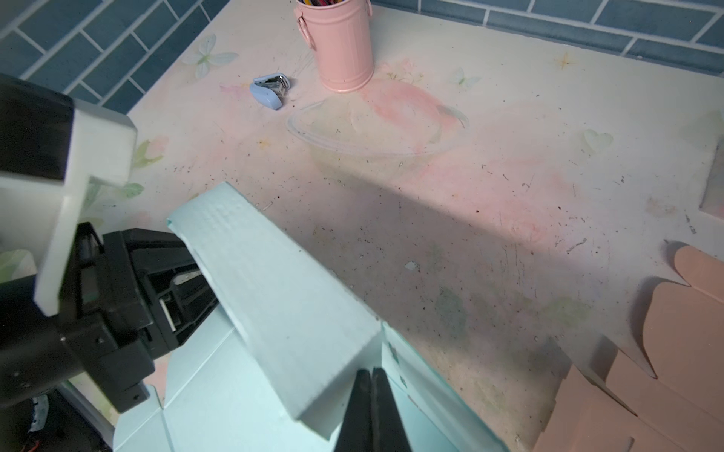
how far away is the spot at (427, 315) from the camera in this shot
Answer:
About 28.7 cm
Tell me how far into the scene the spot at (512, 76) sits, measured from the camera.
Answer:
About 38.8 cm
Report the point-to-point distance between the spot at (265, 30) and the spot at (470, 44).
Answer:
About 38.7 cm
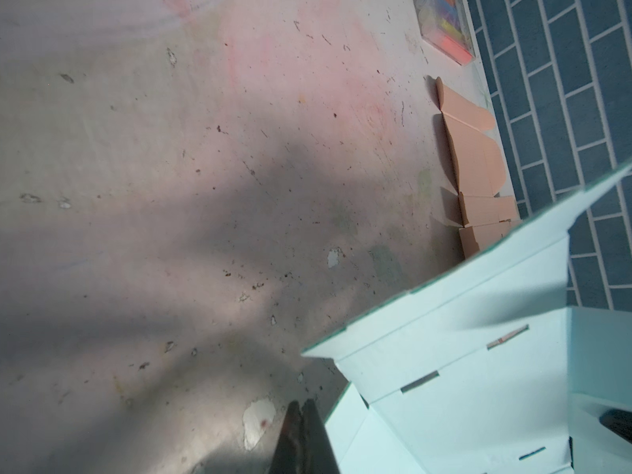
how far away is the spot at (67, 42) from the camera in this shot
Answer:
About 10.9 cm
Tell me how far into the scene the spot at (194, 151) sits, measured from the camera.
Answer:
About 13.5 cm
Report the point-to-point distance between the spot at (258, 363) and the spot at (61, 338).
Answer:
About 8.2 cm
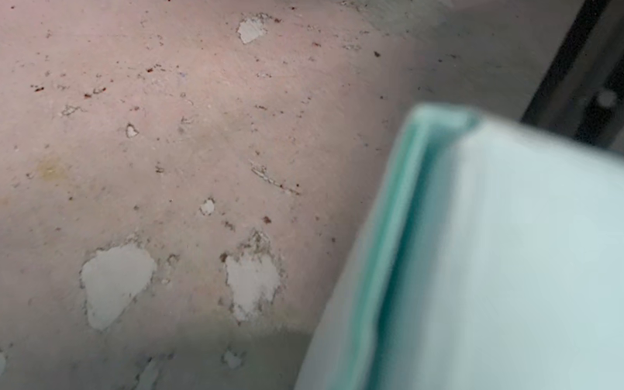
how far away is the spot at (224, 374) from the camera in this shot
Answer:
About 13.0 cm
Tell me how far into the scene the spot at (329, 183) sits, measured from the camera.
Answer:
About 16.2 cm
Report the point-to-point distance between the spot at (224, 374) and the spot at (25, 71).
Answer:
About 11.6 cm
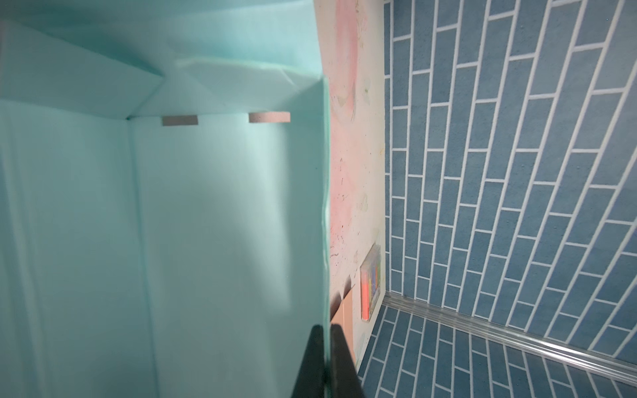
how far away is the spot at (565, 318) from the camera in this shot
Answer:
About 56.3 cm
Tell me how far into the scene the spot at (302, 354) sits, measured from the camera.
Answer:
About 12.1 cm
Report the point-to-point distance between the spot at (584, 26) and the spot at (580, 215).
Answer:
About 32.3 cm
